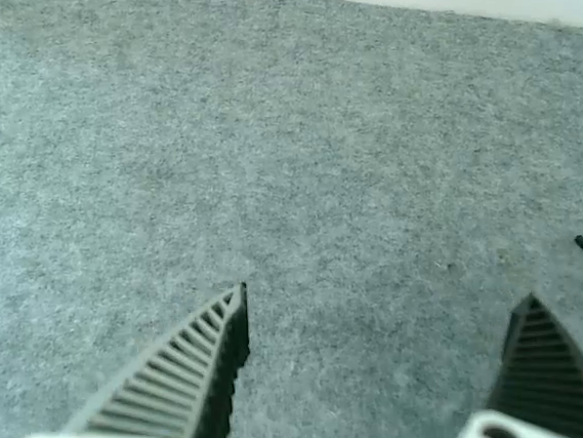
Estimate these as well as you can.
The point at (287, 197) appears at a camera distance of 0.24 m.
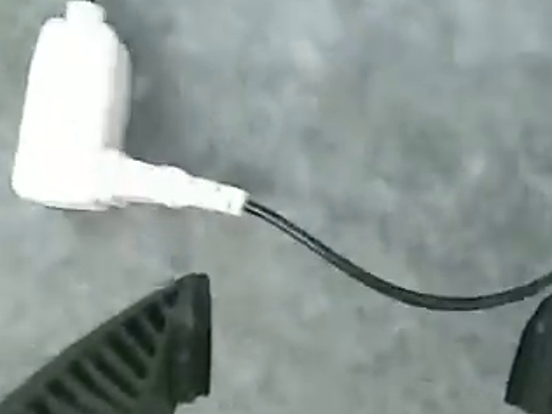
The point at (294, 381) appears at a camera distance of 0.23 m.
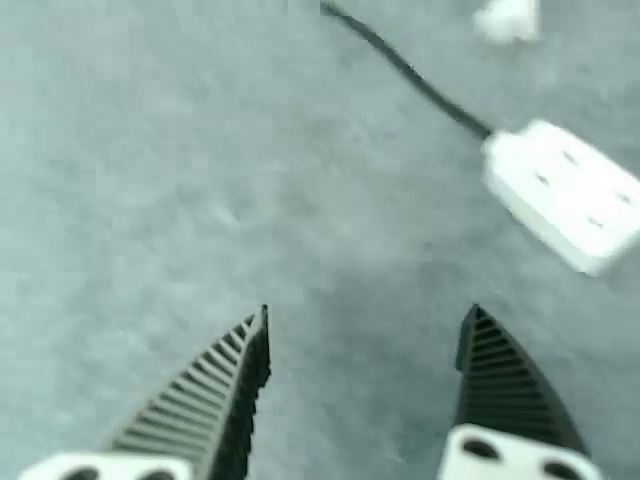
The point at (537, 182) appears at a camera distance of 0.13 m.
